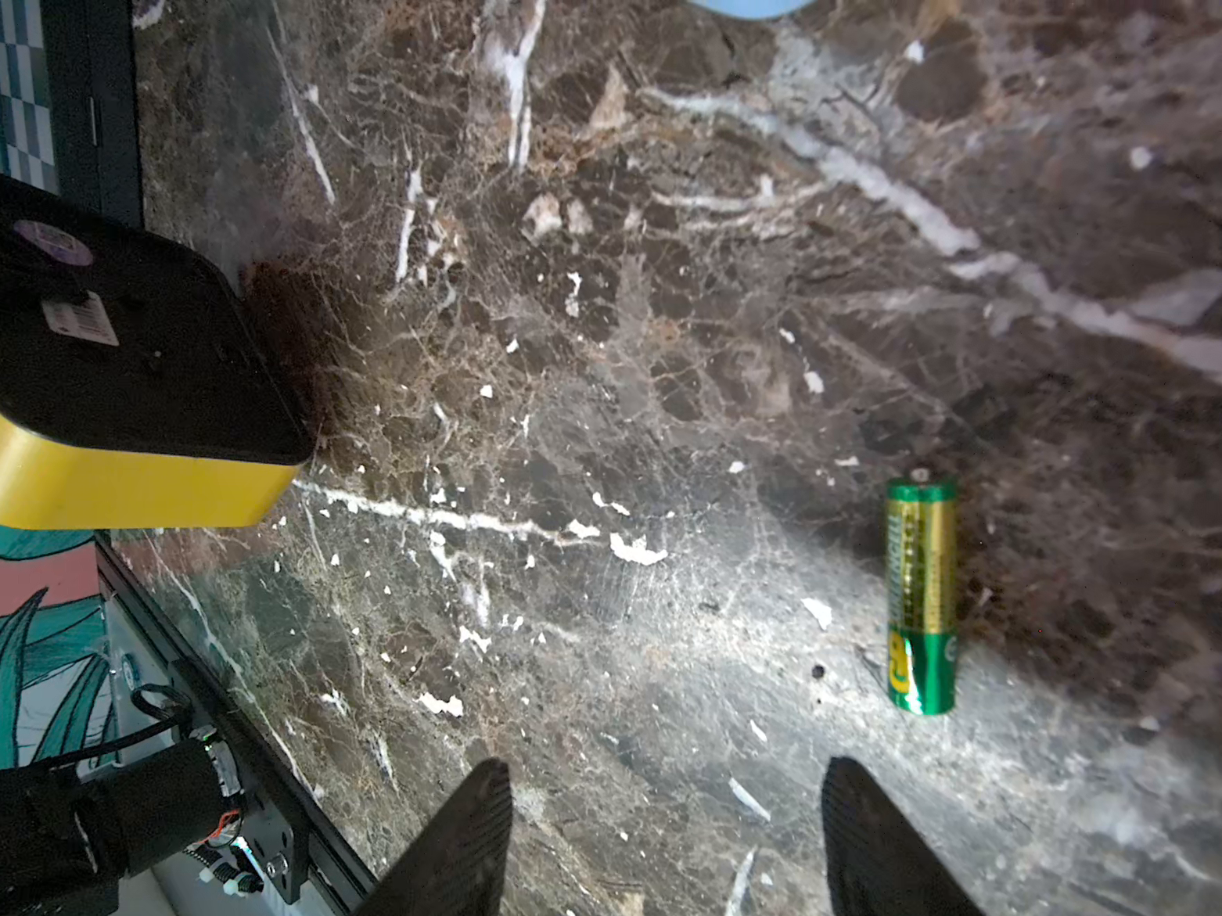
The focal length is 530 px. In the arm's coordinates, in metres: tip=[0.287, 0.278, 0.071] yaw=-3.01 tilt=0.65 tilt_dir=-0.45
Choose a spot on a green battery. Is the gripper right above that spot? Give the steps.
Green battery: pixel (921, 503)
Where the gripper would land: (779, 658)
Error right in the picture ≈ 0.034 m
Error up in the picture ≈ 0.045 m
Picture right, in the arm's axes = (cos(yaw), sin(yaw)) = (cos(-3.01), sin(-3.01)) = (-0.991, -0.131)
Picture up, in the arm's axes = (-sin(yaw), cos(yaw)) = (0.131, -0.991)
Move = error right × picture right + error up × picture up = 0.034 × (-0.991, -0.131) + 0.045 × (0.131, -0.991) = (-0.028, -0.049) m
Target = tip + move = (0.287, 0.278) + (-0.028, -0.049) = (0.259, 0.229) m
Distance to move = √((-0.028)² + (-0.049)²) = 0.056 m
Lined up (within 0.02 m)? 0.056 ≥ 0.02, so no
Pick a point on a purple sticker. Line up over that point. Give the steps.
Purple sticker: pixel (55, 242)
Where the gripper would land: (779, 658)
Error right in the picture ≈ -0.267 m
Error up in the picture ≈ 0.121 m
Picture right, in the arm's axes = (cos(yaw), sin(yaw)) = (cos(-3.01), sin(-3.01)) = (-0.991, -0.131)
Picture up, in the arm's axes = (-sin(yaw), cos(yaw)) = (0.131, -0.991)
Move = error right × picture right + error up × picture up = -0.267 × (-0.991, -0.131) + 0.121 × (0.131, -0.991) = (0.280, -0.085) m
Target = tip + move = (0.287, 0.278) + (0.280, -0.085) = (0.567, 0.193) m
Distance to move = √(0.280² + (-0.085)²) = 0.293 m
Lined up already (within 0.02 m)? 0.293 ≥ 0.02, so no
